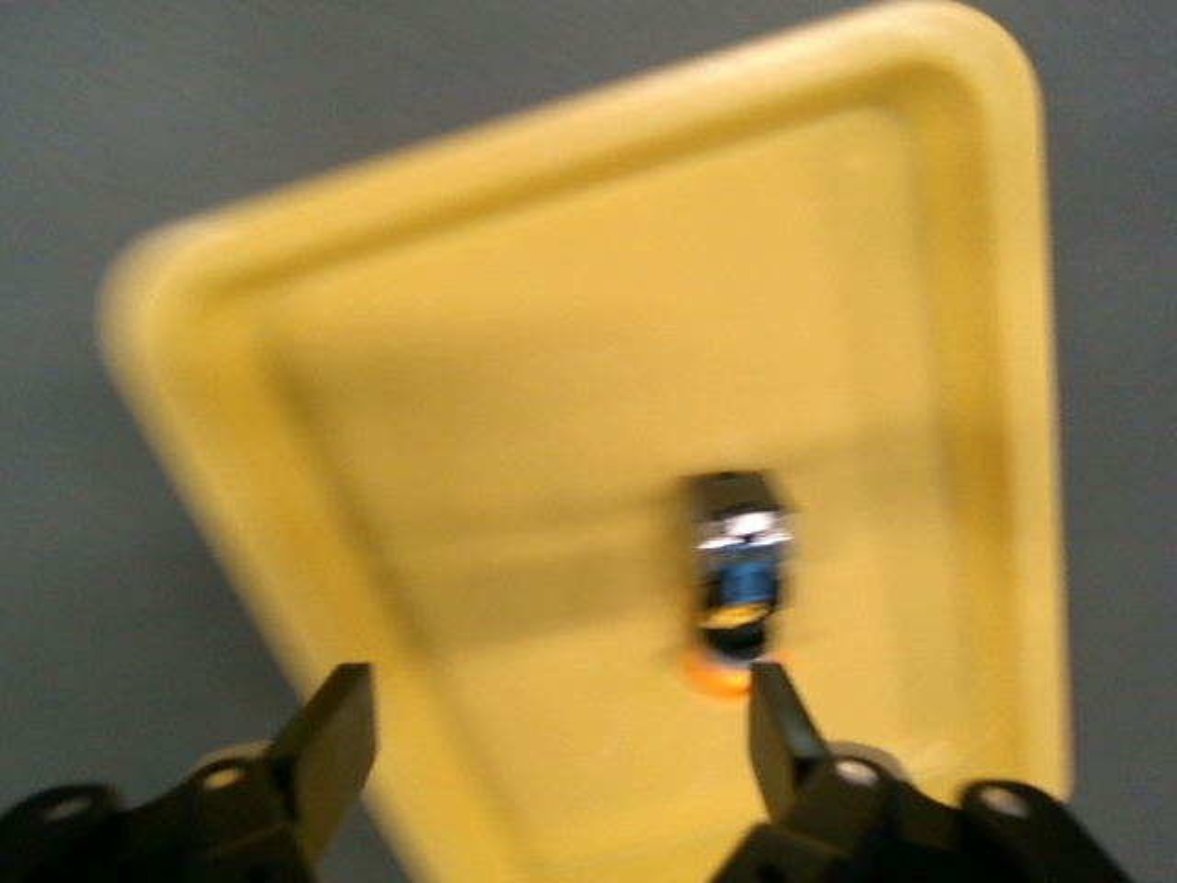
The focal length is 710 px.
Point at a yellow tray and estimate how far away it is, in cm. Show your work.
Position in the image: (460, 425)
Opposite edges: (231, 576), (1054, 381)
Size in pixels = sqrt((1054 - 231)**2 + (576 - 381)**2) = 846 px
Physical size ~ 29.7 cm
Distance from the camera = focal length * physical size / size in pixels = 710 * 29.7 / 846 = 24.9 cm
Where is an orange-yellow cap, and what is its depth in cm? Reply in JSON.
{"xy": [714, 677], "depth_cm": 25.7}
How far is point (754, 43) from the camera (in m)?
0.206
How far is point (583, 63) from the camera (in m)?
0.206
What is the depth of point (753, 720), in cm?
14.2
